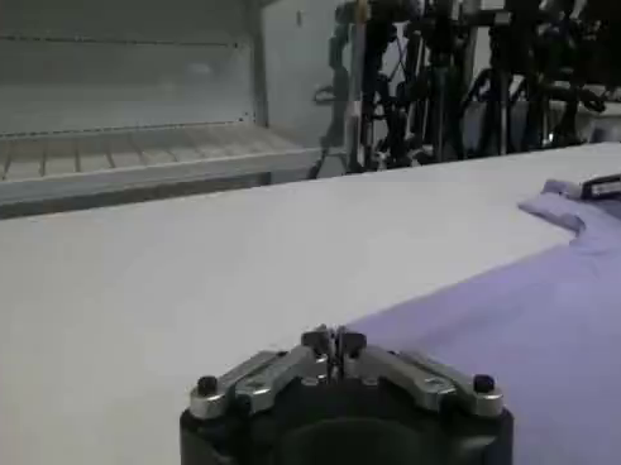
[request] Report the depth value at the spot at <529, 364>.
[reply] About 222 millimeters.
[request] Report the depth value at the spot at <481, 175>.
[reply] About 572 millimeters.
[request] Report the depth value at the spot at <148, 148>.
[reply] About 899 millimeters.
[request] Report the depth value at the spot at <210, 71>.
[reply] About 1115 millimeters.
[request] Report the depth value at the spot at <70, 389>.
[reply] About 196 millimeters.
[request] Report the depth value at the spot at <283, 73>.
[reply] About 1192 millimeters.
